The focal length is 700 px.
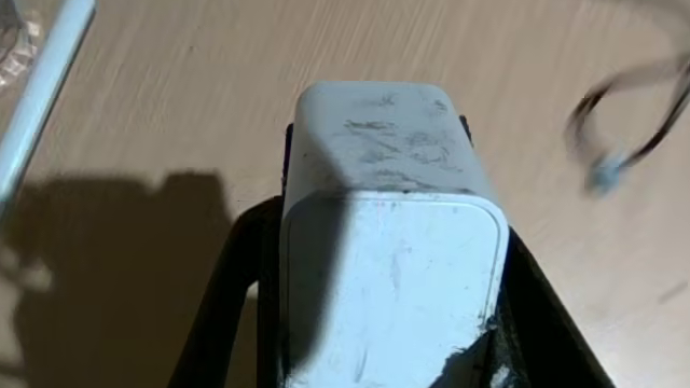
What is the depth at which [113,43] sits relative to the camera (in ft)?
1.221

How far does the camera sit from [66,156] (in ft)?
1.166

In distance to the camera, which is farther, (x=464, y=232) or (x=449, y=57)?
(x=449, y=57)

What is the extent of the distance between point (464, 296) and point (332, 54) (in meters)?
0.288

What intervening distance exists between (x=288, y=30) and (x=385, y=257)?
29.8 centimetres

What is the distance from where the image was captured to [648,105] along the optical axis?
0.360 m

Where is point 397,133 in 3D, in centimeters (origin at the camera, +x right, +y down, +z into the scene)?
(0.8, -0.9, 10.5)

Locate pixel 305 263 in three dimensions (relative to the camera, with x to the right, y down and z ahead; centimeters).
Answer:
(-0.5, 0.9, 9.2)

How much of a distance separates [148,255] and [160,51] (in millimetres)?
110

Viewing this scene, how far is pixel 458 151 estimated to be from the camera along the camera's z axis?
0.332ft

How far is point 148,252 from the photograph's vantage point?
1.120 ft

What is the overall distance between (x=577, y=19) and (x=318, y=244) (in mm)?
321

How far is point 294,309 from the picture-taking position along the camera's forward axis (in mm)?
95

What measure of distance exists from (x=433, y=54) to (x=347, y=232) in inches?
11.49

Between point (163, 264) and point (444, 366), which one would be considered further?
point (163, 264)

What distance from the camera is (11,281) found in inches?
13.31

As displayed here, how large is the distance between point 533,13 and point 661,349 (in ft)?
0.589

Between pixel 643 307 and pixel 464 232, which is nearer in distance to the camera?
pixel 464 232

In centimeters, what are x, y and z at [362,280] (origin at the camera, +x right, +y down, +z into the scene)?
(0.2, 1.2, 9.3)

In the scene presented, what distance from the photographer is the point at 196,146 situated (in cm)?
35.6

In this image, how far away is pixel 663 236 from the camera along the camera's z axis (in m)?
0.343
